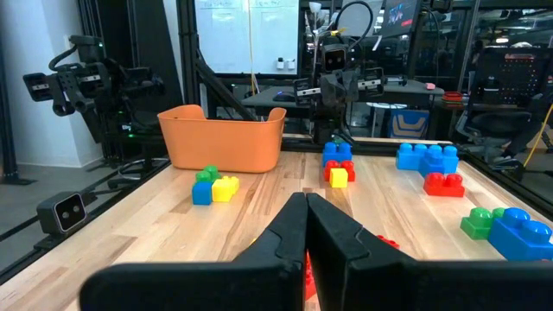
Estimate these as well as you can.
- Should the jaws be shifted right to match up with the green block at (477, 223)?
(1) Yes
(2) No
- 1
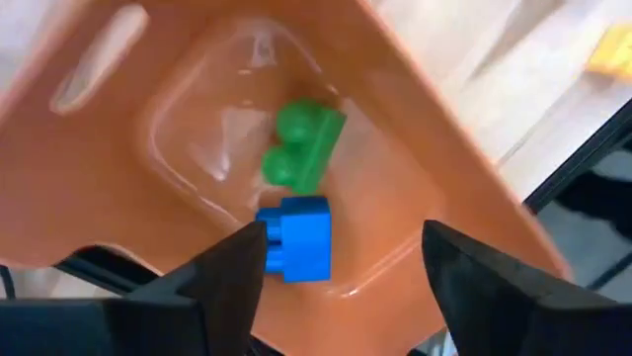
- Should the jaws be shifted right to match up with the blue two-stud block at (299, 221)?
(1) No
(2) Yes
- 1
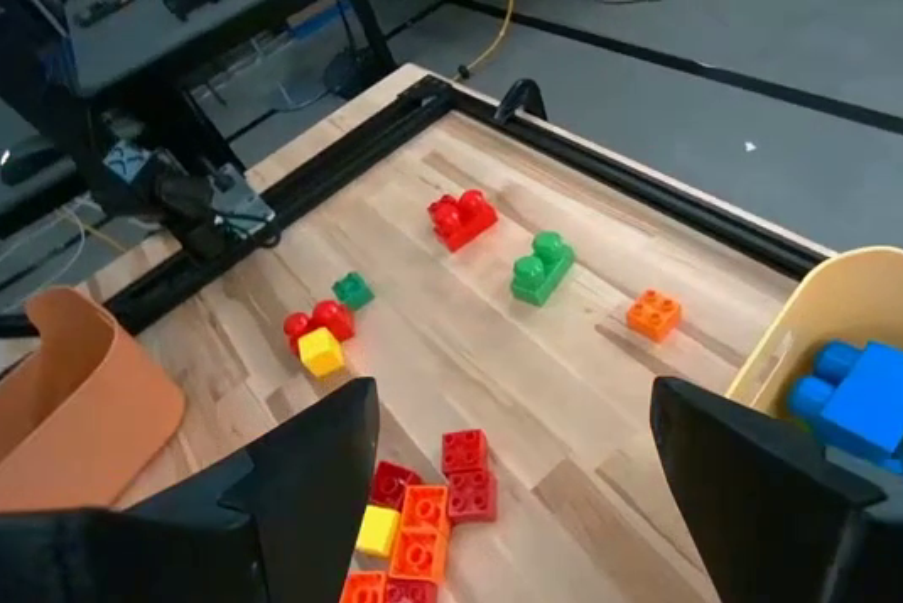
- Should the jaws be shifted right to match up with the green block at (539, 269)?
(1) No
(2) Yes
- 2
